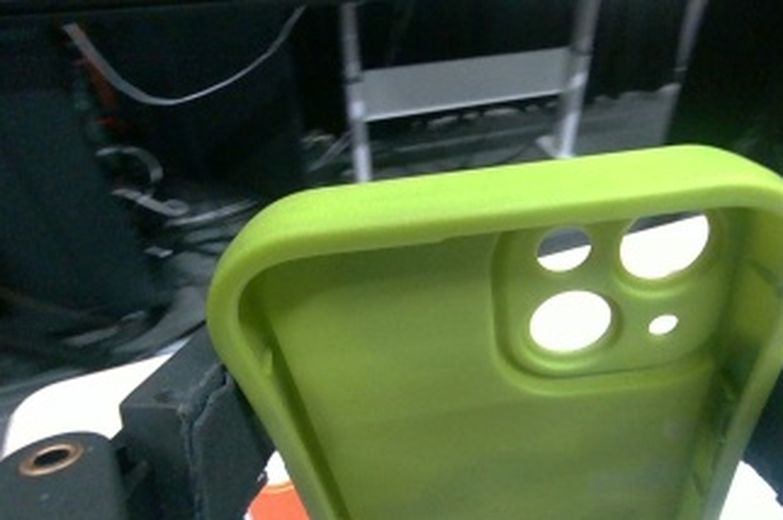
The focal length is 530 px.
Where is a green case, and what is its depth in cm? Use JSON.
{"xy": [502, 460], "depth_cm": 8.6}
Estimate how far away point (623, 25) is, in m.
2.275
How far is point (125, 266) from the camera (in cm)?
116.0
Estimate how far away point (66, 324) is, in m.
1.145
